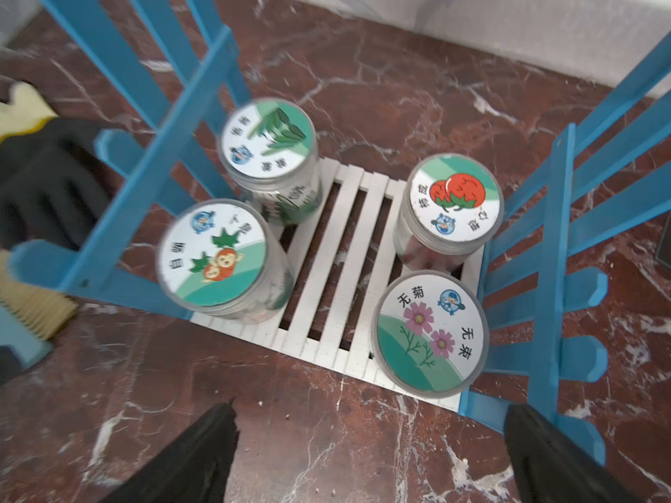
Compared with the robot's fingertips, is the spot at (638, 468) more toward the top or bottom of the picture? bottom
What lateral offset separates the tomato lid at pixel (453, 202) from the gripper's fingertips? 6.7 cm right
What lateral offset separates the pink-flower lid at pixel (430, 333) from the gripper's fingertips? 4.1 cm right
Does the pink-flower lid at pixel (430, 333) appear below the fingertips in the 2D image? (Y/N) N
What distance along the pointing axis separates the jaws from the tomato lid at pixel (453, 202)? 16.7 cm
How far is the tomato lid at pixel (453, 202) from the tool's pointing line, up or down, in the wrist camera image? 1.8 cm up
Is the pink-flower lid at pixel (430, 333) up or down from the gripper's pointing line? down
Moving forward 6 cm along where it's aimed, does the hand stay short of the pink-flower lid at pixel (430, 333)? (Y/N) Y
